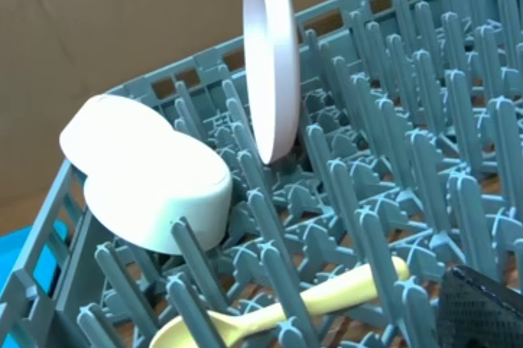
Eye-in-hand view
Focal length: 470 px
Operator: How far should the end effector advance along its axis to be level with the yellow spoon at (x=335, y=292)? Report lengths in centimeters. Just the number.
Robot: 13.6
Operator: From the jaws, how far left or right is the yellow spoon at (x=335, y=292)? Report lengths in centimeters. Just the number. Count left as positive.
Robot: -7.0
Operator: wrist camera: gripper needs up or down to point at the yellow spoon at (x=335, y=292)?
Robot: down
